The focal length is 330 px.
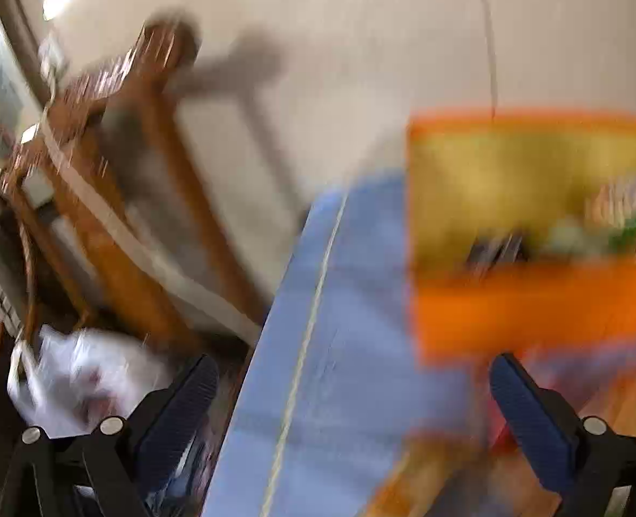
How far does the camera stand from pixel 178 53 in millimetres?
221

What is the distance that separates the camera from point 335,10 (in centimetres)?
27.5

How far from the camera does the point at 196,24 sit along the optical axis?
0.313 meters

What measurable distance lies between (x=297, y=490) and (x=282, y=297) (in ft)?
0.648

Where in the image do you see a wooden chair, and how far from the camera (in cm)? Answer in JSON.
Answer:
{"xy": [103, 188], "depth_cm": 37.7}

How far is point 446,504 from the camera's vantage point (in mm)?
171

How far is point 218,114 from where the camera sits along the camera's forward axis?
41.5cm

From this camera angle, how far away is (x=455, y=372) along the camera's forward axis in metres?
0.237

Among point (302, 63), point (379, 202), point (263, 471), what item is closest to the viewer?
point (263, 471)

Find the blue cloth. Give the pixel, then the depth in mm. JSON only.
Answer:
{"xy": [337, 340], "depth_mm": 296}

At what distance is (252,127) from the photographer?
0.420m

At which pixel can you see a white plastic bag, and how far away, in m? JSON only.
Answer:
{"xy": [82, 383], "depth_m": 0.465}

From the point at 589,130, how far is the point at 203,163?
0.532 metres

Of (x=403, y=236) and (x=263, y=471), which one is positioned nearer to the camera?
(x=263, y=471)

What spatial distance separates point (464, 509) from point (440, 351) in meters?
0.123

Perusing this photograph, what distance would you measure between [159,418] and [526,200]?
40.1 centimetres

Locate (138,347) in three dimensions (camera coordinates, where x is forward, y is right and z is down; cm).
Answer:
(50.5, -31.7, 15.2)

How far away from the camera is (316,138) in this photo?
40.8 centimetres

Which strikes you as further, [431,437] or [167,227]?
[167,227]

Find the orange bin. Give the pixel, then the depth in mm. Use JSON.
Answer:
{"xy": [573, 301], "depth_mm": 156}

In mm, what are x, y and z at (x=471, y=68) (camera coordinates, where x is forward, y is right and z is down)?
(280, 155, -202)
